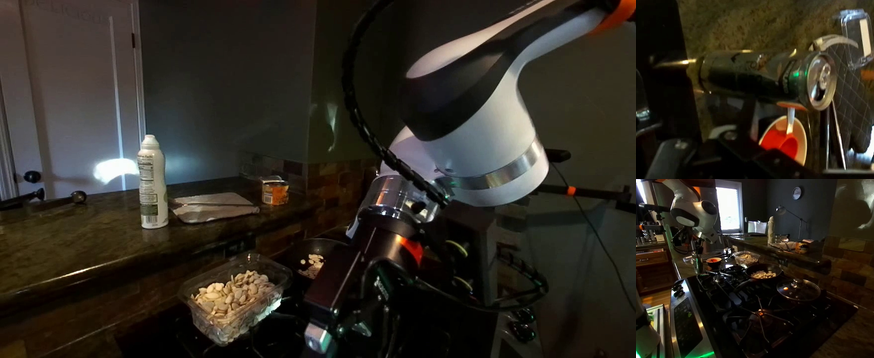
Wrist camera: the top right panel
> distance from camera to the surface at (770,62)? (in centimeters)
Somewhere near 27.1 centimeters.
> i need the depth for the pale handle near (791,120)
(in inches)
Its depth is about 14.5 inches.
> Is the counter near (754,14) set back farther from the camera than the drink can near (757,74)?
yes
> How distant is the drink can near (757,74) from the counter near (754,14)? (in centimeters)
Straight line: 15.7 centimeters.
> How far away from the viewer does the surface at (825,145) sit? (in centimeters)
About 51.8 centimeters from the camera.
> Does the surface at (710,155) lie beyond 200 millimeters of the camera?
no
